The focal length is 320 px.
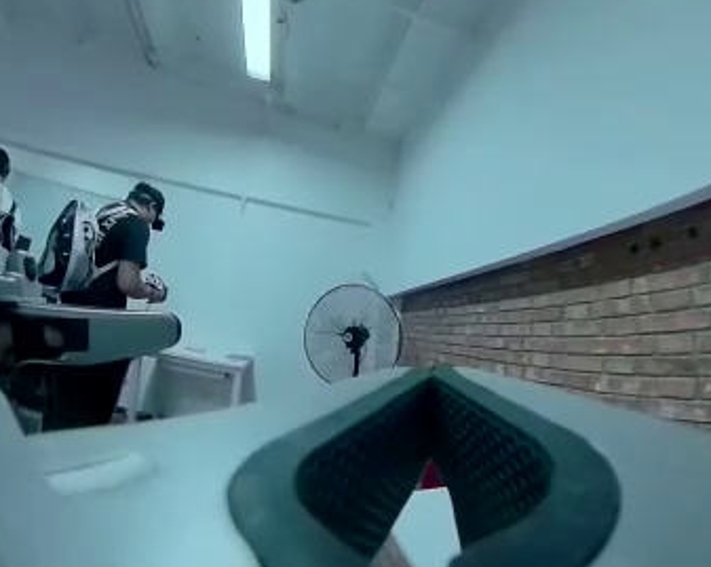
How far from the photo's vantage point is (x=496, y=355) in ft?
4.976

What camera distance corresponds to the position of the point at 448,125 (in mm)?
2117

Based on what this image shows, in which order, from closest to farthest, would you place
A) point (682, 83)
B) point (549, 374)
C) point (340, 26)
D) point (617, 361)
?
point (682, 83) → point (617, 361) → point (549, 374) → point (340, 26)

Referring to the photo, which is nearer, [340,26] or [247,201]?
[340,26]

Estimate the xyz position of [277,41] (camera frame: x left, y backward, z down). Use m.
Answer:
(0.826, -2.402, -2.139)

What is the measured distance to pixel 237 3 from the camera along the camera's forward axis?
2168 mm

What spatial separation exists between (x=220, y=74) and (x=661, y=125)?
4114 mm

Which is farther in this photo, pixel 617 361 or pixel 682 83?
pixel 617 361

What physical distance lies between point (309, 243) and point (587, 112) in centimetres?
282.3

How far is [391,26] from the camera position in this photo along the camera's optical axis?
6.650ft

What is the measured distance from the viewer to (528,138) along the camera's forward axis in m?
1.147

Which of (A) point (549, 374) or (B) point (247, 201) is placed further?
(B) point (247, 201)

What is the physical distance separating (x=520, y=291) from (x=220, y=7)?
11.138 ft

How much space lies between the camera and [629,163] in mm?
653

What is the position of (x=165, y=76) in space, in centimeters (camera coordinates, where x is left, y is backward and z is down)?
(237.5, -310.8, -224.8)

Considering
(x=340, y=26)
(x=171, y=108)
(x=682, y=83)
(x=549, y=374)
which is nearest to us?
(x=682, y=83)

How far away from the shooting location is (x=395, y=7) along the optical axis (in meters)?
1.702

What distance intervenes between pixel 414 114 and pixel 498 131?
1893mm

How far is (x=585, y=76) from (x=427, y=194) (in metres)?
1.622

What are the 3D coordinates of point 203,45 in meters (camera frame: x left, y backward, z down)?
(1.770, -2.751, -2.395)

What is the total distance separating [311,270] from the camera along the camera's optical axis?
10.799ft

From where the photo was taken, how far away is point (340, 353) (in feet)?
10.333

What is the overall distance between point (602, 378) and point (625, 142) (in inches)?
30.63
